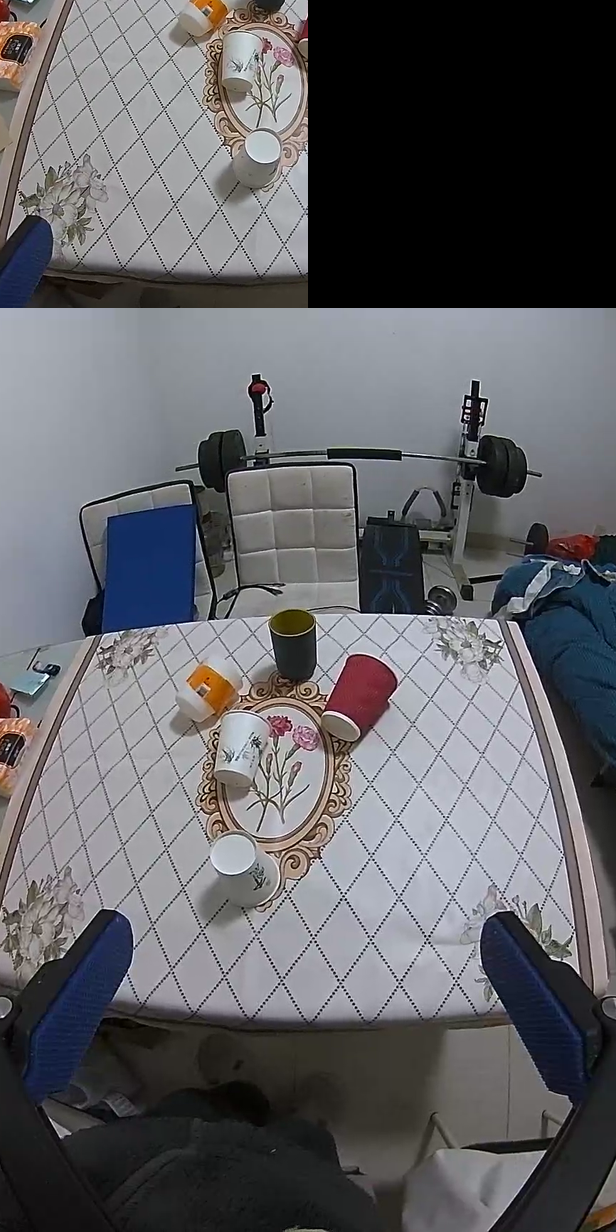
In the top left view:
Prompt: Am I right that the white flowered cup located at (x=241, y=60) is wider than 1 in?
Response: Yep.

Prompt: From end to end, how long is the white flowered cup located at (x=241, y=60)? Tell me briefly.
Response: Around 4.4 in, longest side.

Prompt: Distance between the patterned tablecloth located at (x=126, y=131) and the orange tissue box located at (x=8, y=55) please
Answer in a sentence.
Response: That's roughly 10.9 in.

